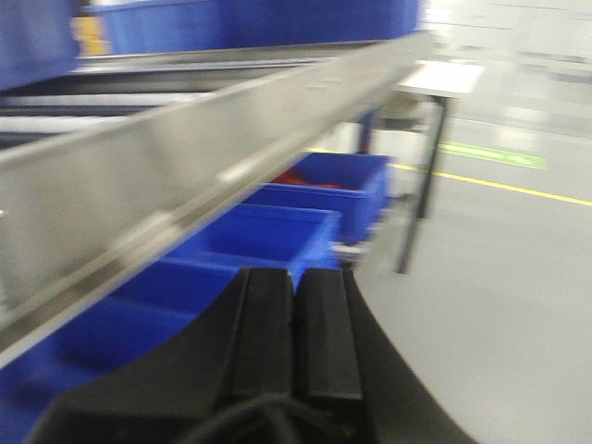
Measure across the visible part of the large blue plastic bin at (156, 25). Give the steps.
Actual size ≈ 28.3 cm
Endpoints: (105, 28), (221, 22)
Apparent size = √((221 - 105)² + (28 - 22)²) = 116 px
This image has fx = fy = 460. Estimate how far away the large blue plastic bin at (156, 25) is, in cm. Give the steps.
Depth = focal length × actual size / apparent size = 460 × 28.3 / 116 = 112.2 cm
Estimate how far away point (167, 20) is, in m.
1.188
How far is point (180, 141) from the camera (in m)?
0.339
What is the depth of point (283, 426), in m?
0.069
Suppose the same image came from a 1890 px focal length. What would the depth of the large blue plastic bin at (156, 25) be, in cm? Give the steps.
Depth = focal length × actual size / apparent size = 1890 × 28.3 / 116 = 461.1 cm
